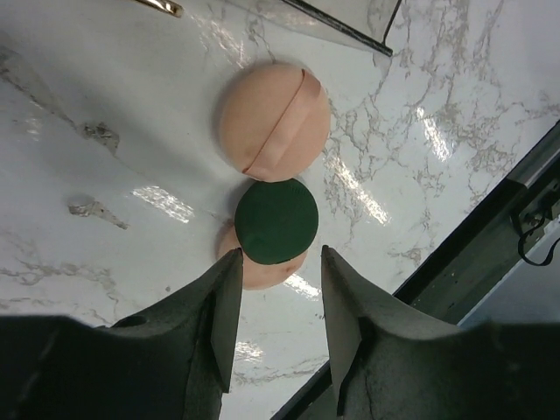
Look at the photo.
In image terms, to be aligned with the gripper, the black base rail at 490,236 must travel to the left.
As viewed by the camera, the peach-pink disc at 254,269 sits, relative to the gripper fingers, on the left.
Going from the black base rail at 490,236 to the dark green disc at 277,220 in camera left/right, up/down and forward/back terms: 21.4 centimeters to the left, 2.1 centimeters up and 15.9 centimeters back.
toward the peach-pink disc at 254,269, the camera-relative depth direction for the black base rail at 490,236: closer
